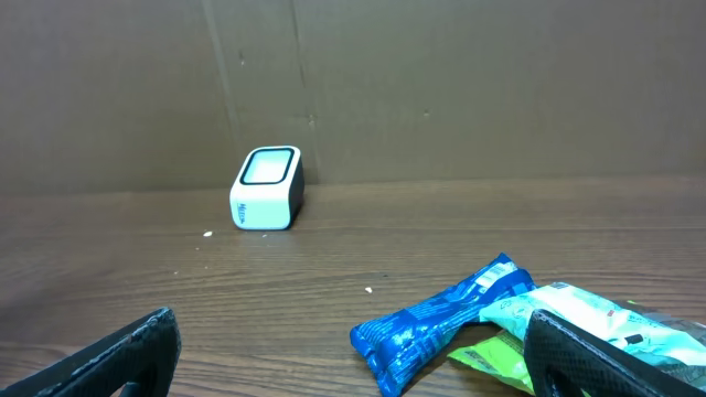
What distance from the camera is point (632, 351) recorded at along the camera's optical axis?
8.30 inches

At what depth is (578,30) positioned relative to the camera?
0.494m

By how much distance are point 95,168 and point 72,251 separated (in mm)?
264

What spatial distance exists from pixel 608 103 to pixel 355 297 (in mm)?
477

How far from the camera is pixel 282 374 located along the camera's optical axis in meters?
0.298

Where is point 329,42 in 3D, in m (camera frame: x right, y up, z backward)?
(-0.031, 0.238, -0.551)

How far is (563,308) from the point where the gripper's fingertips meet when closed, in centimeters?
23.2

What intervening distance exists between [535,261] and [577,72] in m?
0.309

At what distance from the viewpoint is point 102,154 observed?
703mm

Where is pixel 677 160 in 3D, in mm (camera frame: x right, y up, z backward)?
(508, 56, -548)

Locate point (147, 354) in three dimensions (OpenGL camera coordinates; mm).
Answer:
(-46, -36, -81)

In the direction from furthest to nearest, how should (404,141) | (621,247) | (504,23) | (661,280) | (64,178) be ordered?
(64,178) → (404,141) → (504,23) → (621,247) → (661,280)

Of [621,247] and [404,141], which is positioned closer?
[621,247]

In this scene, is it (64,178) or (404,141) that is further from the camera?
(64,178)

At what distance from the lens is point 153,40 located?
0.592 meters

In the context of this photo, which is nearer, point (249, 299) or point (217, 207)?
point (249, 299)

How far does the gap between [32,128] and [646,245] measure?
1.030 m

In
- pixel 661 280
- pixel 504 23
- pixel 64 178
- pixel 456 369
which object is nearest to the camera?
pixel 456 369

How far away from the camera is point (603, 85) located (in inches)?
20.45

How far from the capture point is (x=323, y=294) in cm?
38.3

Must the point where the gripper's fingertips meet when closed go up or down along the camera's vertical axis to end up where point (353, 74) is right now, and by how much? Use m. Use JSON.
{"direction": "up", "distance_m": 0.229}

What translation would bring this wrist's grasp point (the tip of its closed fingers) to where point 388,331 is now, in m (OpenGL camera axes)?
(0.032, -0.074, -0.193)

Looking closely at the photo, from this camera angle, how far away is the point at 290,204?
20.29 inches

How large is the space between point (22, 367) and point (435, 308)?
1.267 ft

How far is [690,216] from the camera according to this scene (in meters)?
0.443

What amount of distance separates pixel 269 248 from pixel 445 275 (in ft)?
0.748

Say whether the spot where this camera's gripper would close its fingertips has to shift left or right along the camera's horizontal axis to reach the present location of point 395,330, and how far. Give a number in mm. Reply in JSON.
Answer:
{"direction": "right", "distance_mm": 37}
